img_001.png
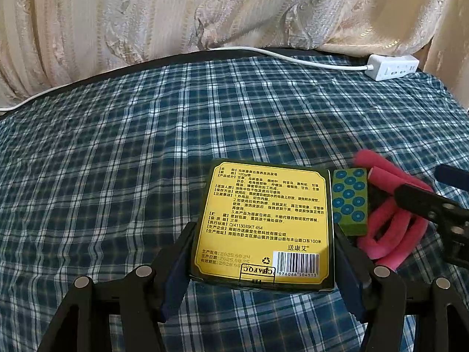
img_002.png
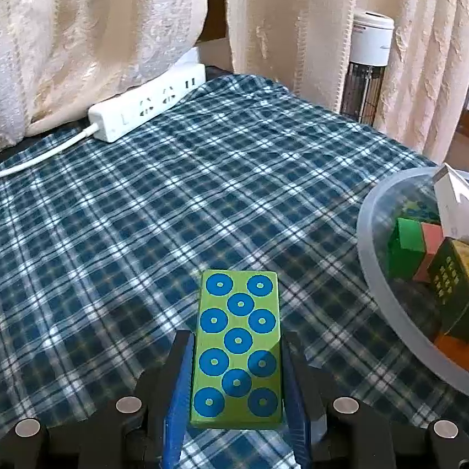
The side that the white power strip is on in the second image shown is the left.
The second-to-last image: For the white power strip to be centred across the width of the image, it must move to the left.
